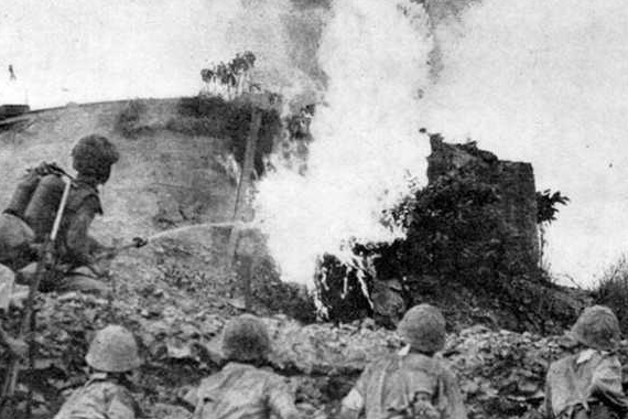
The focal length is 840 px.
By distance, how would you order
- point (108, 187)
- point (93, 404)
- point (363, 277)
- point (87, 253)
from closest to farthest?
point (93, 404) → point (87, 253) → point (363, 277) → point (108, 187)

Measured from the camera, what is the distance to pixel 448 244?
15.7m

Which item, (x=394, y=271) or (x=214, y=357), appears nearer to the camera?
(x=214, y=357)

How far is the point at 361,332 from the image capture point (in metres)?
9.87

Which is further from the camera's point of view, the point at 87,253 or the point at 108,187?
the point at 108,187

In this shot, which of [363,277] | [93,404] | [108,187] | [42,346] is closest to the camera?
[93,404]

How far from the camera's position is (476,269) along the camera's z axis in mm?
15866

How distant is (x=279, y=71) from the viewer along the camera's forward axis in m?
18.0

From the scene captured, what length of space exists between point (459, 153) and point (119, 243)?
23.0 feet

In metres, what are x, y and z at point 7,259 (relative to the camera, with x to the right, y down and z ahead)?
(-2.56, 0.42, 6.94)

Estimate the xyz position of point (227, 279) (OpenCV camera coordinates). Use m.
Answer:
(-1.57, 1.27, 15.15)

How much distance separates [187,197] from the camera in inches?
706

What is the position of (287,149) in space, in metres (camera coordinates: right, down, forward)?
(-0.57, -1.27, 17.75)

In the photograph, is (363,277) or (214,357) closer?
(214,357)

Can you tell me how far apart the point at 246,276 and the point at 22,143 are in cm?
900

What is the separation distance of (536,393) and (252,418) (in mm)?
3994

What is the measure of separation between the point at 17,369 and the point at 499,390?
472 centimetres

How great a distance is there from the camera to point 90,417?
17.7 feet

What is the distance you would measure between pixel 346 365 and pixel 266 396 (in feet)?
9.16

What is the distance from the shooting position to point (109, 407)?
5545 mm

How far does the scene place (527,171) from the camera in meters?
18.0

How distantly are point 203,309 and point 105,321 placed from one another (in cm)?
274

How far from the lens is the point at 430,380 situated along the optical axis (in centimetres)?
592
